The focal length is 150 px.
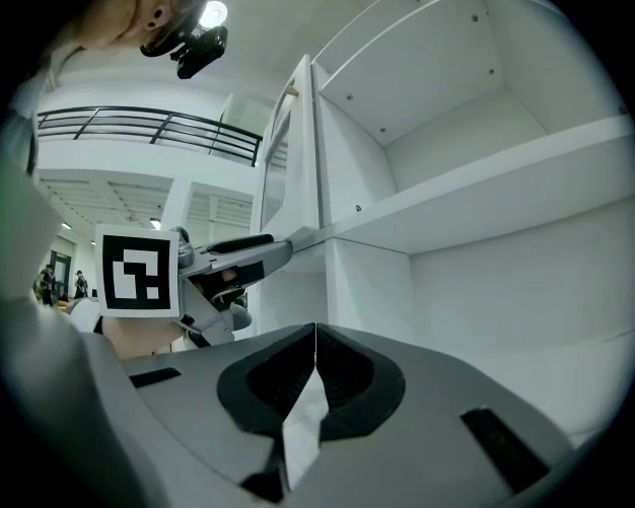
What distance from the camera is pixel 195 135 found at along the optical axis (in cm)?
152.8

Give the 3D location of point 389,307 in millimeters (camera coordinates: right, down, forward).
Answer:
(109, 82, 215)

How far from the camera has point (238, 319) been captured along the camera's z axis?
81.9cm

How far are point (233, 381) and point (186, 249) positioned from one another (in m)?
0.123

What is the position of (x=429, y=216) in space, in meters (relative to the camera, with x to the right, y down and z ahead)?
(0.100, -0.033, 0.117)

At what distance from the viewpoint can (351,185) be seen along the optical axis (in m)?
0.211

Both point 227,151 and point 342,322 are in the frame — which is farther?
point 227,151

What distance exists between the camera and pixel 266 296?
366mm

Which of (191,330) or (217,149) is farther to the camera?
(217,149)

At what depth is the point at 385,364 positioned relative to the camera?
52 millimetres

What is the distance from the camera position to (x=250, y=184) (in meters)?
1.760

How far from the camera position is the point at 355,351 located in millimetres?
65

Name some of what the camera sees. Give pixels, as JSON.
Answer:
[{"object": "door", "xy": [298, 148]}, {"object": "open cabinet shelves", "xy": [480, 189]}]

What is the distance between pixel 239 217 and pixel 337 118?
2.712 metres

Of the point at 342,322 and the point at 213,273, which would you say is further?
the point at 342,322

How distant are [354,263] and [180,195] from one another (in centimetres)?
197.9

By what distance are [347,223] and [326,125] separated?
0.637 ft

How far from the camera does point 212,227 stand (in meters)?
2.691
